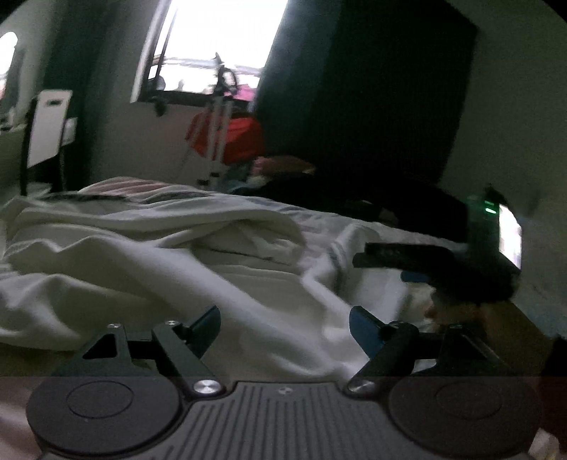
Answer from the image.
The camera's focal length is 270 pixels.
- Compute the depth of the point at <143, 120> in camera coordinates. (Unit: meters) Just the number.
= 1.39
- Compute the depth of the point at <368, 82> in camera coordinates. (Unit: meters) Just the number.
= 1.49
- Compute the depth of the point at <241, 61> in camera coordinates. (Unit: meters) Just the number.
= 1.51
